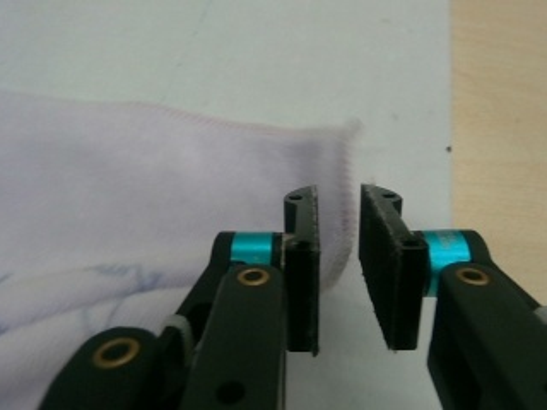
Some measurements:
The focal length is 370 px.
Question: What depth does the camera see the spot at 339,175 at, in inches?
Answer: approx. 5.4in

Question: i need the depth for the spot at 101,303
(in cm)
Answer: approx. 9.5cm

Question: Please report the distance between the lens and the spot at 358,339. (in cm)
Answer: approx. 11.6cm

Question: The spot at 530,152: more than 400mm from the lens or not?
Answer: no

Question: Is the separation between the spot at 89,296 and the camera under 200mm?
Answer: yes

